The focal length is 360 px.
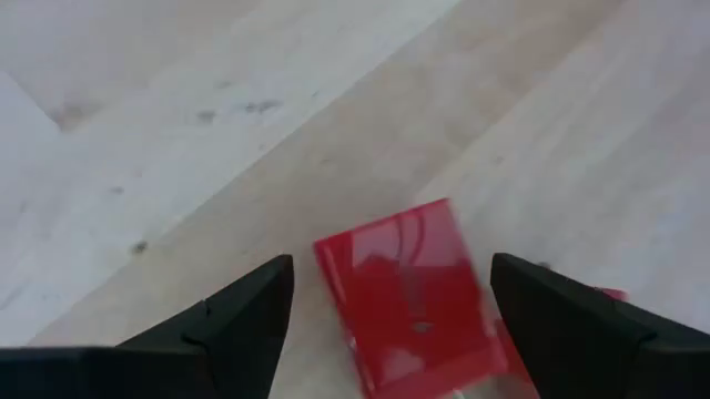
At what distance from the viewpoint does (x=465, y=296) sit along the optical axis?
109 mm

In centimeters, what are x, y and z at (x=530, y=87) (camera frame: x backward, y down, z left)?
(-15.2, -5.0, -7.4)

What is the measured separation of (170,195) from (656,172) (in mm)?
201

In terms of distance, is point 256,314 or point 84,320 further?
point 84,320

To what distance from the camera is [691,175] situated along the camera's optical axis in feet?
0.531

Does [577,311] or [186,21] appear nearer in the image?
[577,311]

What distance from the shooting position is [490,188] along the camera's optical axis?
14.4 centimetres

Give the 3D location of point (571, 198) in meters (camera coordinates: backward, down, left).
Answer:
(-0.150, -0.002, -0.090)

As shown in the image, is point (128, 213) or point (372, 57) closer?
point (128, 213)

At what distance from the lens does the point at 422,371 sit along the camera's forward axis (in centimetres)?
10.4

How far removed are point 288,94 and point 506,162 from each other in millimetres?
90

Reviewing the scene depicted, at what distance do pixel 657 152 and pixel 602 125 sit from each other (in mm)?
29

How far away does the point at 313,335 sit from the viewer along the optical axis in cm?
12.6

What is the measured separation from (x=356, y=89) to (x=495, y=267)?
0.269ft

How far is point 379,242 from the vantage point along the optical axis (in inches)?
4.17

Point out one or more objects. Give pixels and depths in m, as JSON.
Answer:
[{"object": "red block", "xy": [416, 294], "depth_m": 0.106}]

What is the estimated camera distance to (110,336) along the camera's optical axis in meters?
0.115

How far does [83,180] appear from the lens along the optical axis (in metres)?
0.118
